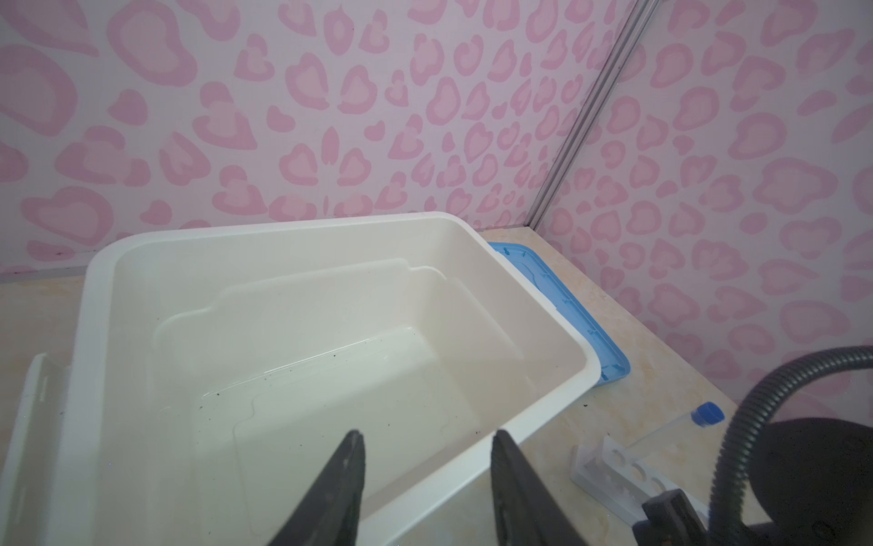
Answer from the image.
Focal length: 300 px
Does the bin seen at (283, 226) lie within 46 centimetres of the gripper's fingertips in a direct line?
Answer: yep
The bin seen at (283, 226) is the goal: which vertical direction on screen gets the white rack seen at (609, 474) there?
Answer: up
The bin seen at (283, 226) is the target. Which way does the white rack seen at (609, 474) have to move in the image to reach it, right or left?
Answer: left
